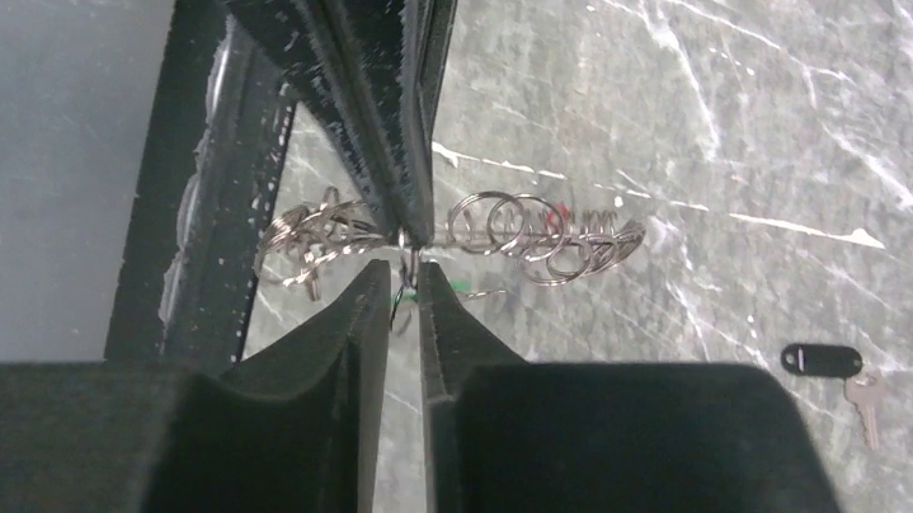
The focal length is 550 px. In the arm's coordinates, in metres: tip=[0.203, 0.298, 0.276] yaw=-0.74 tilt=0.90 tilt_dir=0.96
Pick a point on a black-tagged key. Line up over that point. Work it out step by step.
Black-tagged key: pixel (810, 359)
Spot straight below the gripper: (472, 237)
Error right in the image: about 0.233 m
Error up in the image: about -0.083 m
Image right, in the arm's axes = (cos(yaw), sin(yaw)) = (cos(-0.74), sin(-0.74)) = (0.738, -0.674)
Image up, in the arm's axes = (-sin(yaw), cos(yaw)) = (0.674, 0.738)
Move = error right * image right + error up * image up = 0.233 * (0.738, -0.674) + (-0.083) * (0.674, 0.738) = (0.116, -0.218) m
Goal = tip + move = (0.203, 0.298) + (0.116, -0.218) = (0.319, 0.080) m
Distance to move = sqrt(0.116^2 + (-0.218)^2) = 0.247 m
Already lined up (within 0.02 m)? 0.247 >= 0.02, so no
